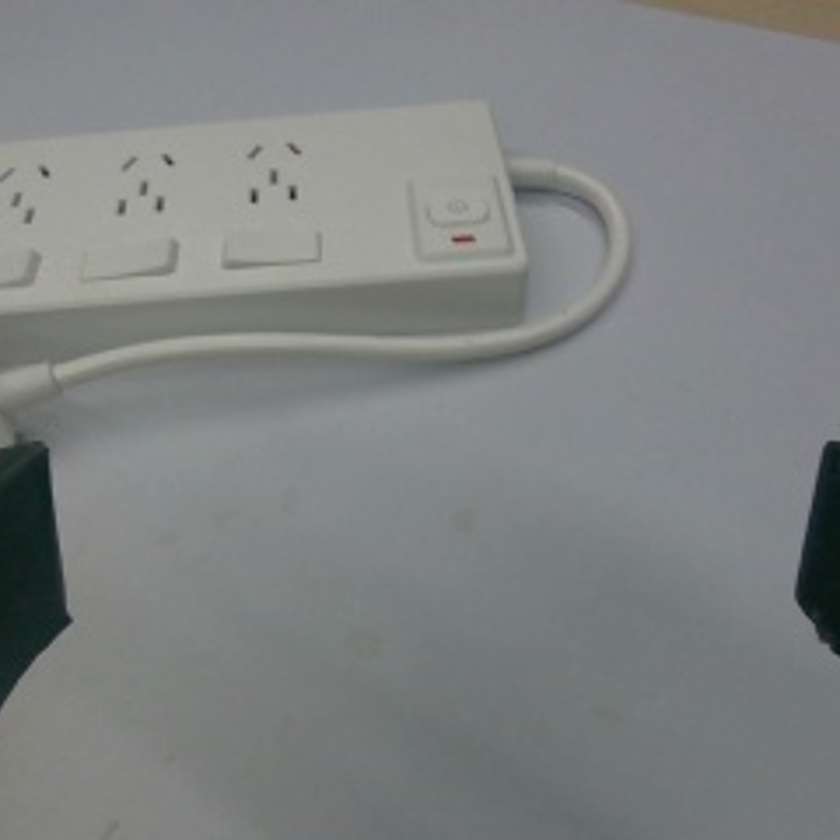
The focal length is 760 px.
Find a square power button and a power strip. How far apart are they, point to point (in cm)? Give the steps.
Square power button: at (456, 211), depth ≈ 23.3 cm
Power strip: at (71, 246), depth ≈ 24.2 cm
Difference in the image plane ≈ 12.2 cm
Depth difference = 24.2 - 23.3 = 0.9 cm
Total distance = √(difference in the image plane² + depth difference²) = √(12.2² + 0.9²) = 12.2 cm
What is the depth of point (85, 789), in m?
0.173
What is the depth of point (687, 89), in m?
0.304
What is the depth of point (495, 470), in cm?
21.2
